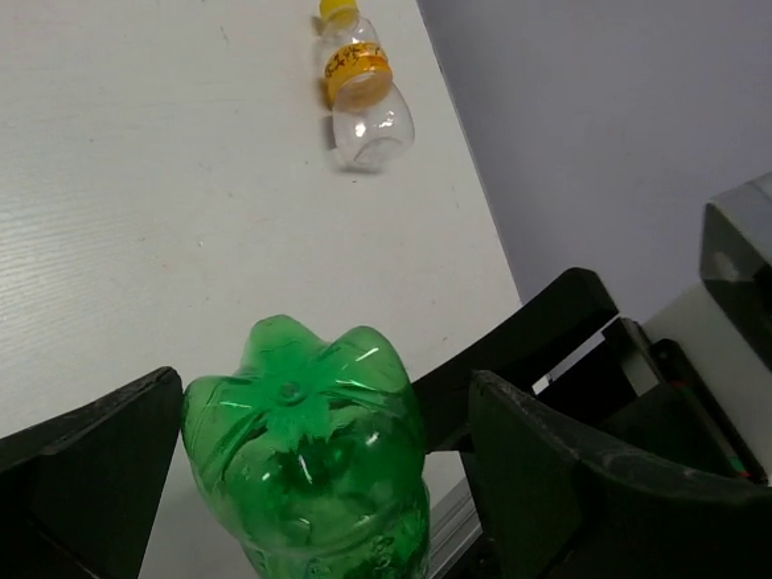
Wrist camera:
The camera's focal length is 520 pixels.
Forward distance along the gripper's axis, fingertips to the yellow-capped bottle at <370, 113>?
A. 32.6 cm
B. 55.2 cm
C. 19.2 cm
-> A. 32.6 cm
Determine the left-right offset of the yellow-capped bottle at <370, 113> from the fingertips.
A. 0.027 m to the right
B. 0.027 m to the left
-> A. 0.027 m to the right
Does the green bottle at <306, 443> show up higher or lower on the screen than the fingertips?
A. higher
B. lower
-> B. lower
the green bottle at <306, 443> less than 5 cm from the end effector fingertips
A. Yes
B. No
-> A. Yes
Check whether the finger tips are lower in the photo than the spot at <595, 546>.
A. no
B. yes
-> A. no
